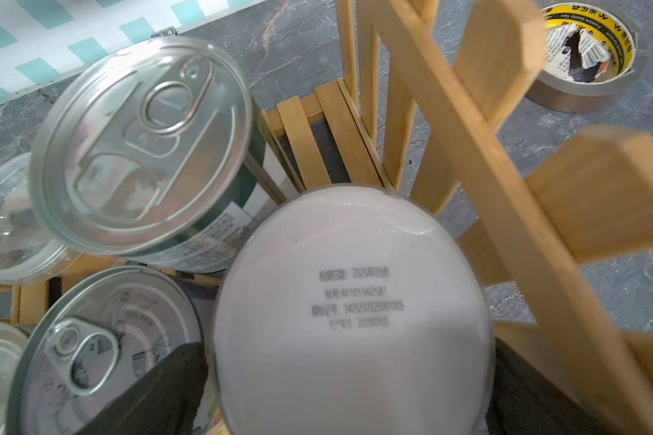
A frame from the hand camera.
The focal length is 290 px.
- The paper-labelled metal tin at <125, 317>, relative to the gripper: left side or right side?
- Left.
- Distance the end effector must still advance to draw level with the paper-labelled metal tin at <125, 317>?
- It's 2.2 centimeters.
